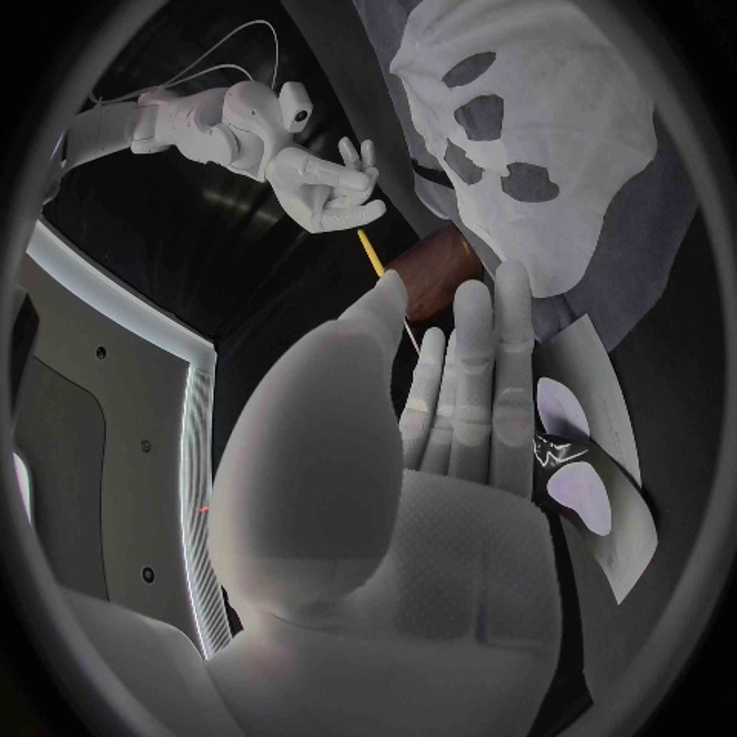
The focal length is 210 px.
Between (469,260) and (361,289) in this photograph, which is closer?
(469,260)

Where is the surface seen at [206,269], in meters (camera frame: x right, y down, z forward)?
(-1.020, -0.504, 0.989)

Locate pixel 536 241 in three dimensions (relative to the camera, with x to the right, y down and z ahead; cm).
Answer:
(12.1, -7.5, 11.1)

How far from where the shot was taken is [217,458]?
1069 mm

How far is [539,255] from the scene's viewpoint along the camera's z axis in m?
0.11

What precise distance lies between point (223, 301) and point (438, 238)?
1.47m

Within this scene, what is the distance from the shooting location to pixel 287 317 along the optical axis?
1.00 m

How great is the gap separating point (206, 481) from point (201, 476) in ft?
0.13

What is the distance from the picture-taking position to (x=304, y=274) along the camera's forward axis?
102.5 centimetres

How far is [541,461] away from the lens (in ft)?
0.60

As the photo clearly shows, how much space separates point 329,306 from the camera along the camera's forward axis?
0.89 m

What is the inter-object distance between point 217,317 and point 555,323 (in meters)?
1.70

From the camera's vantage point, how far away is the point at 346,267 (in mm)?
898

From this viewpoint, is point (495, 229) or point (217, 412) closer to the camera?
point (495, 229)

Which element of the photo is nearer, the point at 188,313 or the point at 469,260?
the point at 469,260

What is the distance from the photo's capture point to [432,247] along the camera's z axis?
0.24 metres

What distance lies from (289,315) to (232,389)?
1.807ft

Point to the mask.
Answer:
(522,109)
